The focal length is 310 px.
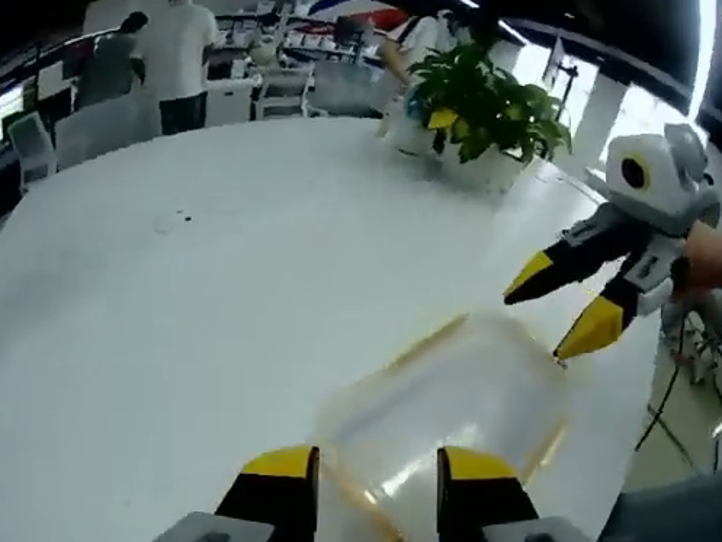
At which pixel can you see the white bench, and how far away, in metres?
[138, 310], 0.271 metres

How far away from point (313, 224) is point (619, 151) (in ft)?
1.253

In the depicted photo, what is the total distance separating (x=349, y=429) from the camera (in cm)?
21.0

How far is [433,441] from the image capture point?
8.14 inches

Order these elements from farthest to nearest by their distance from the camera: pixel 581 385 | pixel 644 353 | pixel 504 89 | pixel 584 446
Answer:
pixel 504 89, pixel 644 353, pixel 581 385, pixel 584 446

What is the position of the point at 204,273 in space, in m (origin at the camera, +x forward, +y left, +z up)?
(0.328, 0.184, 0.001)

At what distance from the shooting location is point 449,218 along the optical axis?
0.516 meters

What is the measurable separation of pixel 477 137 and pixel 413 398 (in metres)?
0.534

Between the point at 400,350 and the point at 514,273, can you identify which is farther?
the point at 514,273

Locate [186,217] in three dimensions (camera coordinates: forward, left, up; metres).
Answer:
(0.427, 0.275, 0.091)

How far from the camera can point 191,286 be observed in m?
0.309

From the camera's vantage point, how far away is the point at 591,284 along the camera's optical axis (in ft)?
1.405

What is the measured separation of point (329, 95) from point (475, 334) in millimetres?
2562

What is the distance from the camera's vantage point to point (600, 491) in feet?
0.515

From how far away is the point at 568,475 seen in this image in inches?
6.93

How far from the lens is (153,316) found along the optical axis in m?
0.269

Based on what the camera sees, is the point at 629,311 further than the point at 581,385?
No

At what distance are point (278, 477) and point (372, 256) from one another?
32.8 centimetres

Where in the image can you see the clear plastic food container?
(451, 419)
